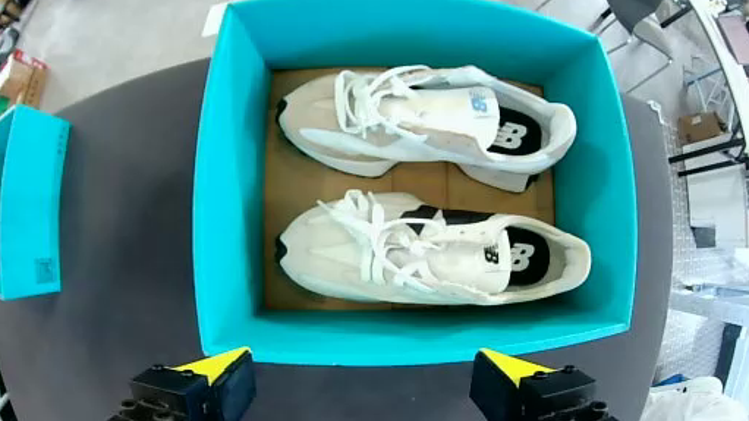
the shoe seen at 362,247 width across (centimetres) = 8.3
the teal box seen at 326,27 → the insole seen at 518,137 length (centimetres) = 22.5
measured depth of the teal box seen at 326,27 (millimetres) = 244
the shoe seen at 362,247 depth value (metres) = 0.249
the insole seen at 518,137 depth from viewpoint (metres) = 0.286
